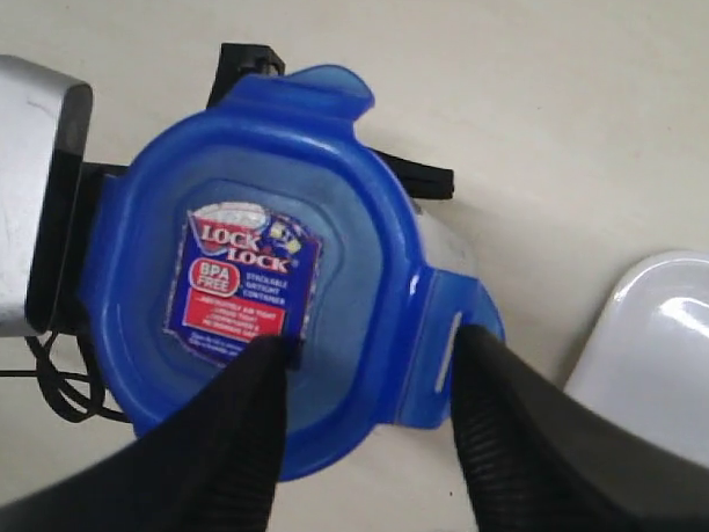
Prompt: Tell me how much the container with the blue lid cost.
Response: Can't tell from the photo

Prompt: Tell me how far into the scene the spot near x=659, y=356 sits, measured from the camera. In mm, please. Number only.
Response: 258

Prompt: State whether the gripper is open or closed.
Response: Open

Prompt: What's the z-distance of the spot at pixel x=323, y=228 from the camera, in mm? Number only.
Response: 116

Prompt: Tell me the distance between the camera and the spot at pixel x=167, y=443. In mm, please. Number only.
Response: 74

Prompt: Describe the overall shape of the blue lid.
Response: Roughly round, with protruding tabs

